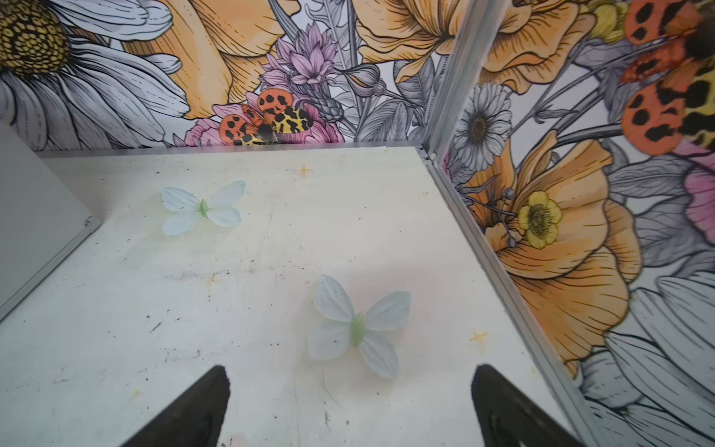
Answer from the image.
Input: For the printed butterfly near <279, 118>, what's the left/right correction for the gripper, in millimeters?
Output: left by 114
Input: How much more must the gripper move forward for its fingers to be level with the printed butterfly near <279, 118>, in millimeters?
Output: 395
